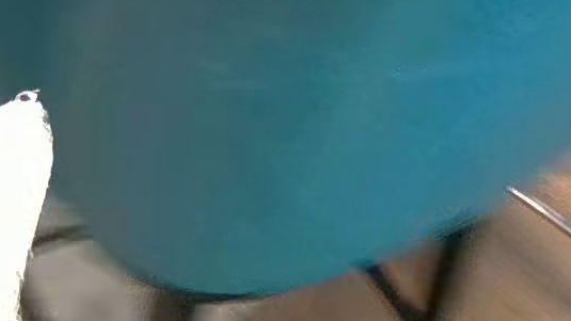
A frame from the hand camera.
point x=518, y=244 camera depth - 1152 mm
point x=255, y=320 depth estimate - 952 mm
point x=240, y=208 z-depth - 270 mm
point x=195, y=281 distance from lens - 311 mm
